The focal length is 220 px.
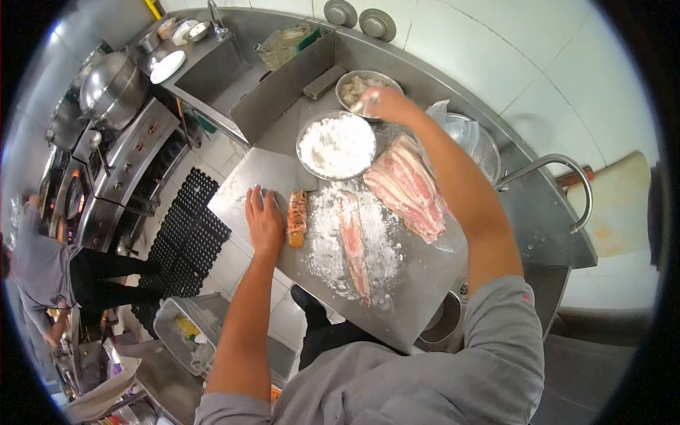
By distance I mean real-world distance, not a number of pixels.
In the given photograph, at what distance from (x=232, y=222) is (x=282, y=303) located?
924mm

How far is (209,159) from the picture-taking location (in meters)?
1.433

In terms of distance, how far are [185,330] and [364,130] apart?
1.281 metres

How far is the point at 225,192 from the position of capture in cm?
49.8

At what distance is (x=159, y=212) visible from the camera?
1.335 meters

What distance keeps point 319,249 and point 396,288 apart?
0.642 ft

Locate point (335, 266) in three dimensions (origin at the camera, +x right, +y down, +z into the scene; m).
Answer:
(0.005, 0.112, 0.469)

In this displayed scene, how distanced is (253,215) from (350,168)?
22.8cm

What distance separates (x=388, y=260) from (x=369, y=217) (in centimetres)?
10.7

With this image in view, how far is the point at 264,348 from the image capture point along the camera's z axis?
0.918ft

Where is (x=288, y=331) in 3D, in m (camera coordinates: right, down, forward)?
(-0.275, 0.714, 1.180)

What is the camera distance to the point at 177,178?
1.397 meters

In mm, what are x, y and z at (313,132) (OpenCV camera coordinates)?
(-42, -182, 451)

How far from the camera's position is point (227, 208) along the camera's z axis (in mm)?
494

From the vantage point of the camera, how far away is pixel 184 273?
126.3 cm

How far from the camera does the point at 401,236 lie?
483mm

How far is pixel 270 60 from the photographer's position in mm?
492

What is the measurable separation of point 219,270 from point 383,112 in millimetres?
1358
